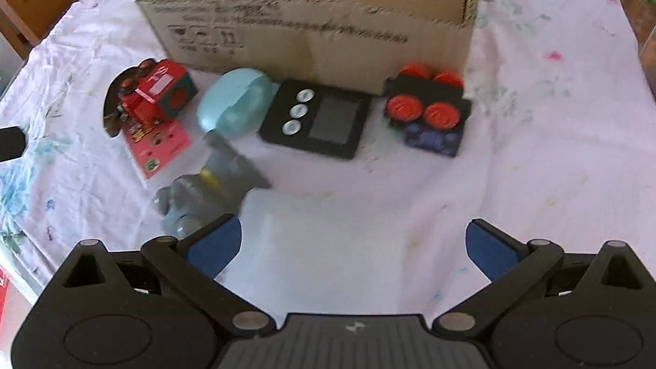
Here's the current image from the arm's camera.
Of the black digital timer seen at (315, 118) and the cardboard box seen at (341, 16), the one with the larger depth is the black digital timer.
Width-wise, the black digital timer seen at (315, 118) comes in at 7 cm.
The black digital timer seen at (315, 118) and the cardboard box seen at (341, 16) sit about 7 cm from each other.
